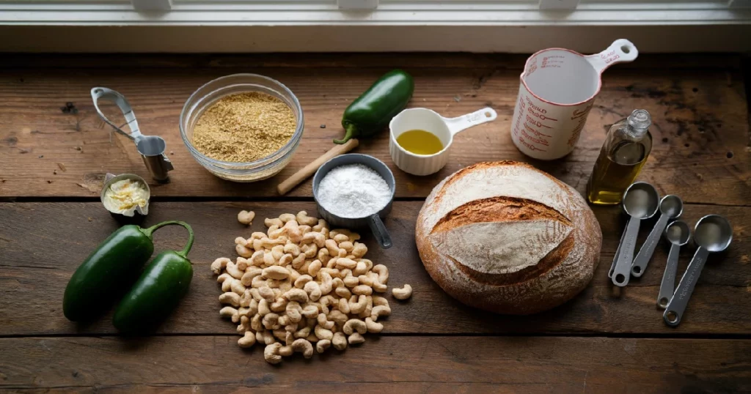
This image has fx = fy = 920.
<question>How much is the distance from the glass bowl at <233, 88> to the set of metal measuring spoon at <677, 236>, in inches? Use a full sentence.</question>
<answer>The glass bowl at <233, 88> and the set of metal measuring spoon at <677, 236> sit about 21 inches from each other.</answer>
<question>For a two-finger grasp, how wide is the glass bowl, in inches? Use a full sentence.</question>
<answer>The breadth of the glass bowl is about 5 inches.</answer>
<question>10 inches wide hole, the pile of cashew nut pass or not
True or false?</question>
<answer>True</answer>
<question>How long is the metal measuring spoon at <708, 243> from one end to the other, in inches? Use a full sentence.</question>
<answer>A ruler laid along the metal measuring spoon at <708, 243> would read about 5 inches.</answer>
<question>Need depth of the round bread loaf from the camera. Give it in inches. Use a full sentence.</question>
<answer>The round bread loaf sits 37 inches from the camera.</answer>
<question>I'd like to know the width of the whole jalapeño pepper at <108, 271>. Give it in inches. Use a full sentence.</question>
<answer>The estimated width of the whole jalapeño pepper at <108, 271> is 2 inches.</answer>
